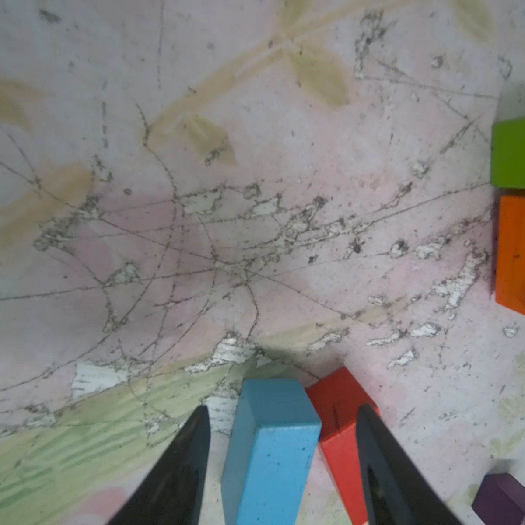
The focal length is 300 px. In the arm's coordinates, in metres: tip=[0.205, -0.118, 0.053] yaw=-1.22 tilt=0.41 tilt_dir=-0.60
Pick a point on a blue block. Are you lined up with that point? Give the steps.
Blue block: pixel (272, 445)
Where the gripper would land: (252, 352)
Error right in the picture ≈ 0.000 m
Error up in the picture ≈ -0.022 m
Picture right, in the arm's axes = (cos(yaw), sin(yaw)) = (cos(-1.22), sin(-1.22)) = (0.344, -0.939)
Picture up, in the arm's axes = (-sin(yaw), cos(yaw)) = (0.939, 0.344)
Move = error right · picture right + error up · picture up = 0.000 · (0.344, -0.939) + (-0.022) · (0.939, 0.344) = (-0.021, -0.008) m
Goal = tip + move = (0.205, -0.118) + (-0.021, -0.008) = (0.184, -0.126) m
Distance to move = √((-0.021)² + (-0.008)²) = 0.022 m
Lined up (within 0.02 m)? 0.022 ≥ 0.02, so no
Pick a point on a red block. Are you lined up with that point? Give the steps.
Red block: pixel (337, 409)
Where the gripper would land: (252, 352)
Error right in the picture ≈ 0.034 m
Error up in the picture ≈ -0.022 m
Picture right, in the arm's axes = (cos(yaw), sin(yaw)) = (cos(-1.22), sin(-1.22)) = (0.344, -0.939)
Picture up, in the arm's axes = (-sin(yaw), cos(yaw)) = (0.939, 0.344)
Move = error right · picture right + error up · picture up = 0.034 · (0.344, -0.939) + (-0.022) · (0.939, 0.344) = (-0.009, -0.039) m
Goal = tip + move = (0.205, -0.118) + (-0.009, -0.039) = (0.196, -0.157) m
Distance to move = √((-0.009)² + (-0.039)²) = 0.040 m
Lined up (within 0.02 m)? 0.040 ≥ 0.02, so no
